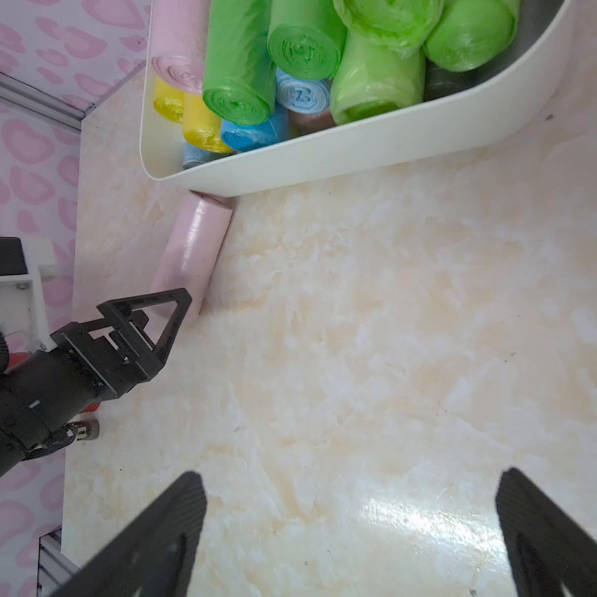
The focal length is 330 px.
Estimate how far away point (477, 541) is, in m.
0.218
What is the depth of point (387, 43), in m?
0.173
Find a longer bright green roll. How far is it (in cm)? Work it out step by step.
Position in the image: (476, 28)
Edges: (429, 36), (515, 36)
Apparent size = 515 - 429 = 86 px
Physical size ≈ 4.4 cm
Depth = focal length · physical size / apparent size = 330 · 4.4 / 86 = 16.9 cm
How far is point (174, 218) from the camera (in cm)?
43.4
